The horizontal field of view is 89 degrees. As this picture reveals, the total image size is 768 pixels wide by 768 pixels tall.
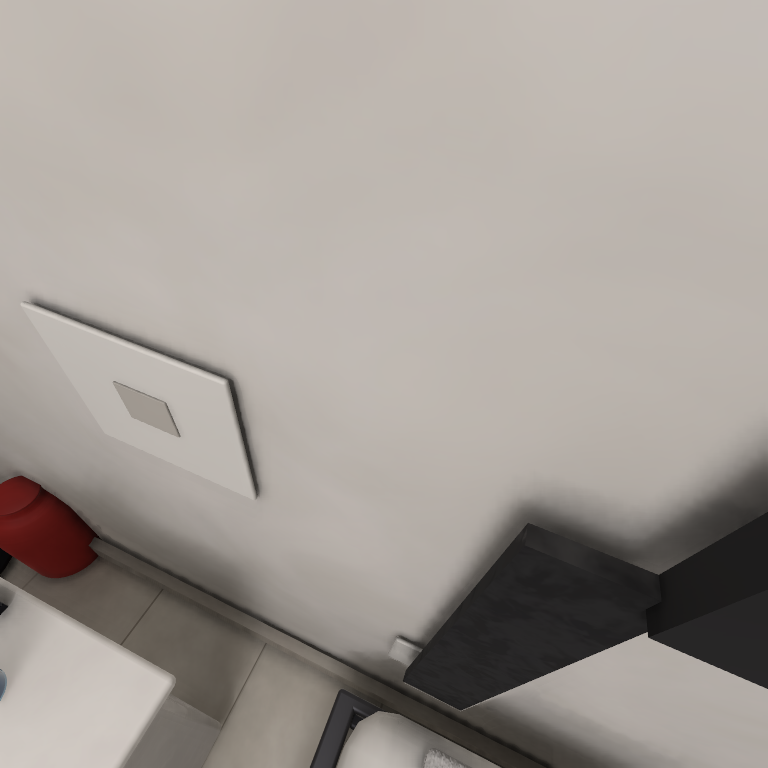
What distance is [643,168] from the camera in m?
0.178

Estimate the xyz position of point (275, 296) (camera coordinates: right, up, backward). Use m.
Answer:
(-0.087, 0.070, -0.314)

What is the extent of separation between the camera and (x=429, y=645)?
60.0 cm

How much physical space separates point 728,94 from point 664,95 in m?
0.022

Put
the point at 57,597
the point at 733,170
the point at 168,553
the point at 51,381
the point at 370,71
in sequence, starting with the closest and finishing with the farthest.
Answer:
the point at 733,170 < the point at 370,71 < the point at 51,381 < the point at 168,553 < the point at 57,597

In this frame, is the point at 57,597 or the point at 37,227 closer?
the point at 37,227

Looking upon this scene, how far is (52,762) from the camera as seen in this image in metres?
0.517

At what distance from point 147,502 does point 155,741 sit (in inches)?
16.33

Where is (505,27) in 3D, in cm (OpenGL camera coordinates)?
(5.1, 15.0, -16.5)

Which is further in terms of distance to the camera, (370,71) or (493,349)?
(493,349)

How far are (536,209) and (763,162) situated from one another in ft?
0.290

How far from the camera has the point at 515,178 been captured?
0.199 metres

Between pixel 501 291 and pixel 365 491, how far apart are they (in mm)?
304

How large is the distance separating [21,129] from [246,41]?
0.742 ft

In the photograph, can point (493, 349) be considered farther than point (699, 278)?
Yes

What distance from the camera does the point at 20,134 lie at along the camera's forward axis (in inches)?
11.92

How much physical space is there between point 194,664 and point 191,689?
6.1 cm

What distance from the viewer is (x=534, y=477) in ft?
1.113

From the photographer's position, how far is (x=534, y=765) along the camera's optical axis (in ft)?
3.441

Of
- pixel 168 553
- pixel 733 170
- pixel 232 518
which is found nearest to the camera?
pixel 733 170

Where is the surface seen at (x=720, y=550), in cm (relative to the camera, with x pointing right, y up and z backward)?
(21.3, -10.5, -24.9)

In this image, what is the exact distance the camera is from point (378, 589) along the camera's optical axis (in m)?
0.665

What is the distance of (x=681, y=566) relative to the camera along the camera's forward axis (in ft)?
0.911
